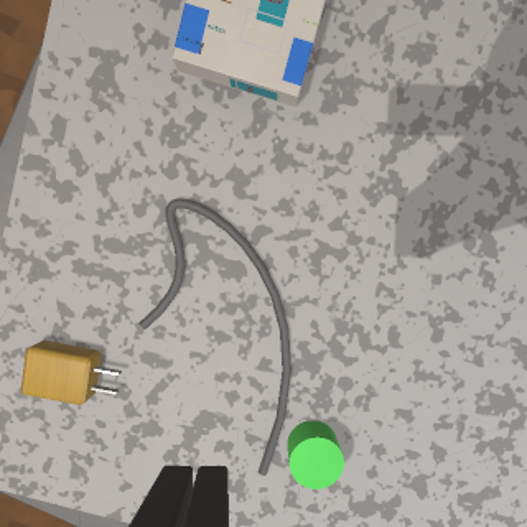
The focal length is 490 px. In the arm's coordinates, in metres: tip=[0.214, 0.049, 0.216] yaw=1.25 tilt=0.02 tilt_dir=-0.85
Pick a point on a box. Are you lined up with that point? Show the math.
Box: at (249, 41)
Going straight down, the gripper lands at: (244, 317)
Offset right in the picture ≈ 0.001 m
Offset up in the picture ≈ 0.161 m
Picture right, in the arm's axes = (cos(yaw), sin(yaw)) = (cos(1.25), sin(1.25)) = (0.315, 0.949)
Picture up, in the arm's axes = (-sin(yaw), cos(yaw)) = (-0.949, 0.315)
Move = offset right × picture right + offset up × picture up = 0.001 × (0.315, 0.949) + 0.161 × (-0.949, 0.315) = (-0.152, 0.052) m
Target = tip + move = (0.214, 0.049) + (-0.152, 0.052) = (0.062, 0.101) m
Distance to move = √((-0.152)² + 0.052²) = 0.161 m
Lined up (within 0.02 m)? 0.161 ≥ 0.02, so no
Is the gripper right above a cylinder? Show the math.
Cylinder: at (315, 455)
Going straight down, the gripper lands at: (244, 317)
Offset right in the picture ≈ 0.047 m
Offset up in the picture ≈ -0.082 m
Picture right, in the arm's axes = (cos(yaw), sin(yaw)) = (cos(1.25), sin(1.25)) = (0.315, 0.949)
Picture up, in the arm's axes = (-sin(yaw), cos(yaw)) = (-0.949, 0.315)
Move = offset right × picture right + offset up × picture up = 0.047 × (0.315, 0.949) + (-0.082) × (-0.949, 0.315) = (0.093, 0.019) m
Target = tip + move = (0.214, 0.049) + (0.093, 0.019) = (0.307, 0.068) m
Distance to move = √(0.093² + 0.019²) = 0.095 m
Lined up (within 0.02 m)? 0.095 ≥ 0.02, so no
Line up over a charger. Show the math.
Charger: at (63, 373)
Going straight down, the gripper lands at: (244, 317)
Offset right in the picture ≈ -0.110 m
Offset up in the picture ≈ -0.033 m
Picture right, in the arm's axes = (cos(yaw), sin(yaw)) = (cos(1.25), sin(1.25)) = (0.315, 0.949)
Picture up, in the arm's axes = (-sin(yaw), cos(yaw)) = (-0.949, 0.315)
Move = offset right × picture right + offset up × picture up = -0.110 × (0.315, 0.949) + (-0.033) × (-0.949, 0.315) = (-0.003, -0.115) m
Target = tip + move = (0.214, 0.049) + (-0.003, -0.115) = (0.211, -0.066) m
Distance to move = √((-0.003)² + (-0.115)²) = 0.115 m
Lined up to begin with (within 0.02 m)? 0.115 ≥ 0.02, so no
